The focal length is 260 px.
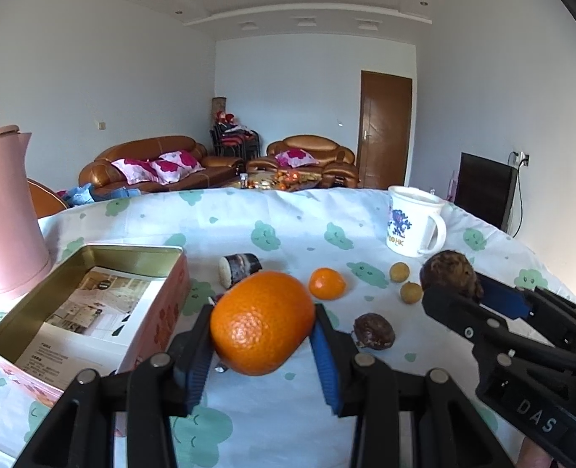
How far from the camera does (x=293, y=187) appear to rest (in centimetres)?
216.2

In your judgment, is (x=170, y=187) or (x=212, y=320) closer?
(x=212, y=320)

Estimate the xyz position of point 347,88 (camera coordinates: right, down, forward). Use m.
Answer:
(1.042, -2.445, 3.756)

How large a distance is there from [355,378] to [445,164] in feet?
11.201

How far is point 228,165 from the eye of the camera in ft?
11.141

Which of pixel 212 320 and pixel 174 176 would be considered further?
pixel 174 176

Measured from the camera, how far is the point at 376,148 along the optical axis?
4.048m

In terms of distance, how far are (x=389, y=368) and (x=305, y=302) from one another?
0.044 metres

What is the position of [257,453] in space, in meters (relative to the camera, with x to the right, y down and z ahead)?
(-0.015, 0.136, 0.116)

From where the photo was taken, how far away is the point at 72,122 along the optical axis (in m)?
1.711

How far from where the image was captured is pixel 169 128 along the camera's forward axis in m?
3.208

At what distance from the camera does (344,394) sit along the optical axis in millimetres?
66

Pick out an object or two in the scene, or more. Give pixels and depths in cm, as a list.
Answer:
- dark fruit (374, 331): 20.2 cm
- tablecloth (270, 442): 12.4 cm
- open tin (94, 308): 21.4 cm

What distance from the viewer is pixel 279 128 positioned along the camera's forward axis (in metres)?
4.199

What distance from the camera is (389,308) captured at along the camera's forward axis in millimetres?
266

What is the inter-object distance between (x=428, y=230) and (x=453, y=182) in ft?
6.888

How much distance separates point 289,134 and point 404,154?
2020 mm

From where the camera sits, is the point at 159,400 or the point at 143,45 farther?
the point at 143,45
